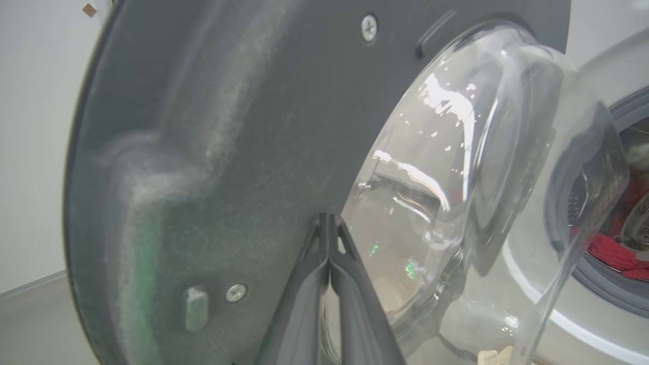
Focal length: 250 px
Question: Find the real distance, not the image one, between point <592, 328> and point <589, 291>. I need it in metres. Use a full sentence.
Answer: The straight-line distance between point <592, 328> and point <589, 291> is 0.06 m.

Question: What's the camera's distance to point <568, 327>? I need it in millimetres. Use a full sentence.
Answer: In camera coordinates, point <568, 327> has a depth of 371 mm.

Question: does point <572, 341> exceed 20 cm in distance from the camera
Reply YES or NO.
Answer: YES

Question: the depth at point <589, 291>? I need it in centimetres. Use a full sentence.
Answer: Along the camera's viewing axis, point <589, 291> is 35 cm out.

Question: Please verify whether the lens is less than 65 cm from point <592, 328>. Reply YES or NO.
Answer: YES

